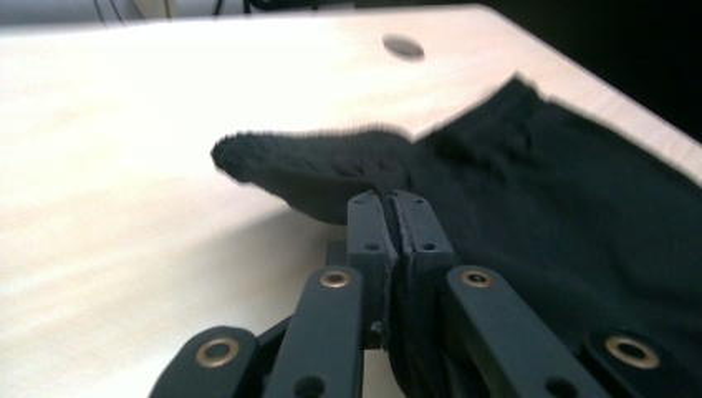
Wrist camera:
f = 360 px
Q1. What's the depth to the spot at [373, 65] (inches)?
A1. 15.3in from the camera.

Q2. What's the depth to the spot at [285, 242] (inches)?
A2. 8.7in from the camera.

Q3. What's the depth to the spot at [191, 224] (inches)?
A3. 8.4in from the camera.

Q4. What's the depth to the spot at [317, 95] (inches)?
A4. 12.9in from the camera.

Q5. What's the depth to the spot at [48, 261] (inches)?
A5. 7.2in from the camera.

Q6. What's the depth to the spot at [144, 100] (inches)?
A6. 10.8in from the camera.

